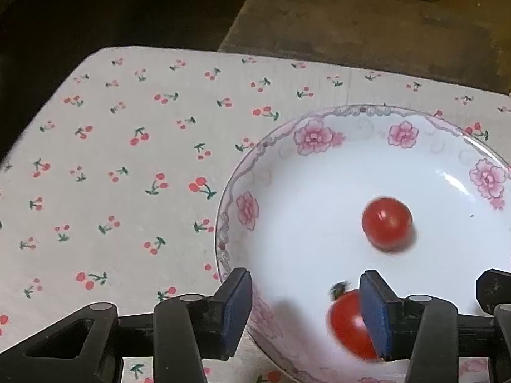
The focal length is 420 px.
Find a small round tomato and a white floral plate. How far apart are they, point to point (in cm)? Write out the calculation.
Small round tomato: at (385, 219), depth ≈ 22.1 cm
White floral plate: at (295, 198), depth ≈ 24.7 cm
Offset in the image plane ≈ 5.0 cm
Depth offset = 24.7 − 22.1 = 2.6 cm
Total distance = √(offset in the image plane² + depth offset²) = √(5.0² + 2.6²) = 5.6 cm
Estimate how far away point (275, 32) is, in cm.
38.7
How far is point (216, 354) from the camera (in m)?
0.105
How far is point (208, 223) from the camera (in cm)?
24.4
